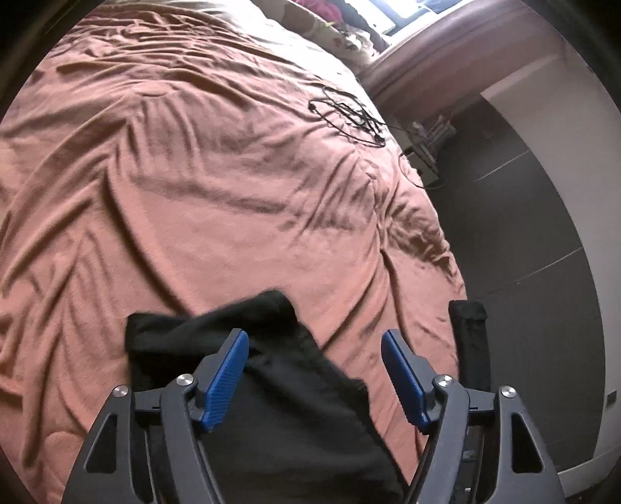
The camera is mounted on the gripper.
What's the range from the camera to the wrinkled bed cover near (194, 175), in centimeters?
=> Around 20.2 centimeters.
Estimate how far from the lens the pants near (272, 388) is. Measure in centimeters.
=> Around 15.2 centimeters.
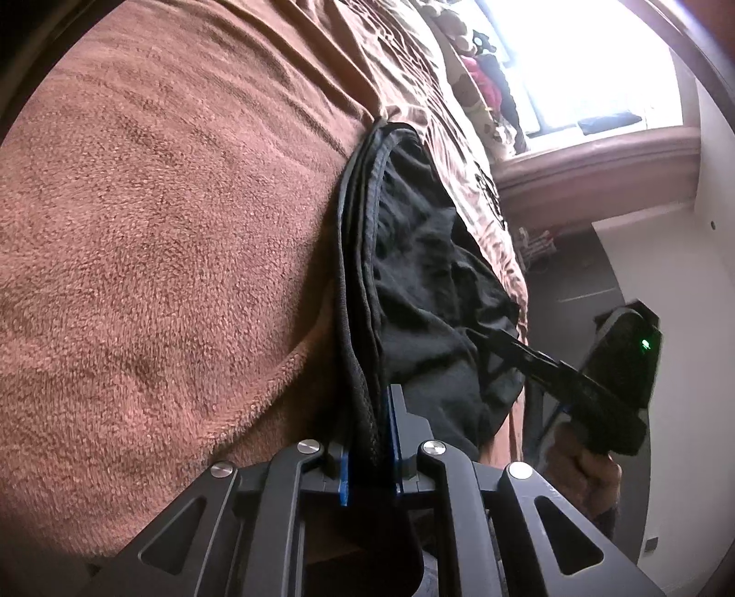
What's the range from the camera to the pants near (427, 276), in centimeters?
=> Around 20.1 centimeters.
Estimate how far from the lens the spot at (253, 114) is. Measure in centimeters.
=> Around 10.5 centimeters.
